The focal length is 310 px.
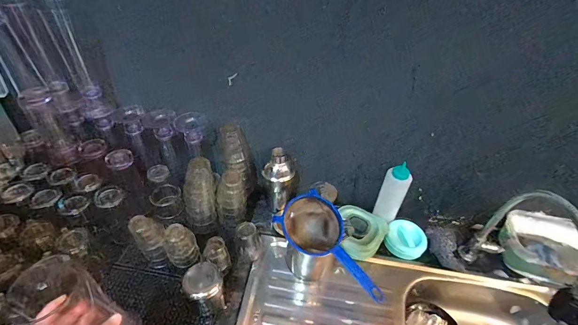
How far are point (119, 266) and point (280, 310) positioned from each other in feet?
1.17

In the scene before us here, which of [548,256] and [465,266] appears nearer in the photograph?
[548,256]

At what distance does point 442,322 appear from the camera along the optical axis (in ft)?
2.46

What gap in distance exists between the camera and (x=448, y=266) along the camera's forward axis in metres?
0.74

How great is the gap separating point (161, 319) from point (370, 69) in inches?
26.92

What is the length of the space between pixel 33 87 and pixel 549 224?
4.112 ft

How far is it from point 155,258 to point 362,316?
473 mm

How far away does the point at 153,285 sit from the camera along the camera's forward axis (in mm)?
660

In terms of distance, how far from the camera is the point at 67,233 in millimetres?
640

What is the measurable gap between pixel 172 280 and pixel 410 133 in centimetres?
63.3

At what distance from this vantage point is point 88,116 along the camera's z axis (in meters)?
0.75

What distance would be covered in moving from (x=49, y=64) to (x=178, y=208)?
43.8 cm

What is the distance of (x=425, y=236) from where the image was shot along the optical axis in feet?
2.56

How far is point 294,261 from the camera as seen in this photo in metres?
0.72

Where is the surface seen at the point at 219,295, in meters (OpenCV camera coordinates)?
(-0.138, 0.266, 0.613)

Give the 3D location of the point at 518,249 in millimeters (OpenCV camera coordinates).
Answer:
(536, 202, 717)

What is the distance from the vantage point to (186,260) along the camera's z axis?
0.68 meters

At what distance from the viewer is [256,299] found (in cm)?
67.1

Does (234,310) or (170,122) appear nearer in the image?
(234,310)

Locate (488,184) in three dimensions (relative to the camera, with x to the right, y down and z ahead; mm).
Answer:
(478, 54, 737)
